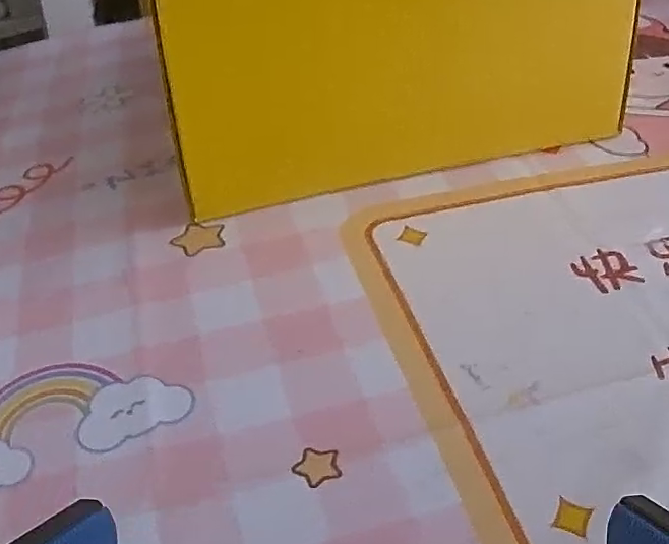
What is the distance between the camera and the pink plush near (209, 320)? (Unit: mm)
I don't see any pink plush in this image.
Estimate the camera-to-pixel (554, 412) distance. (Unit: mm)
257 mm
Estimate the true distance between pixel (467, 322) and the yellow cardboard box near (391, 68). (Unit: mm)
123 mm
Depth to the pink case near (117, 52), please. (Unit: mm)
I can't see the pink case here.
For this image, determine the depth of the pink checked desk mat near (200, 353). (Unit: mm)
291 mm
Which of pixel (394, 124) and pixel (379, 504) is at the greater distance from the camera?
Pixel (394, 124)
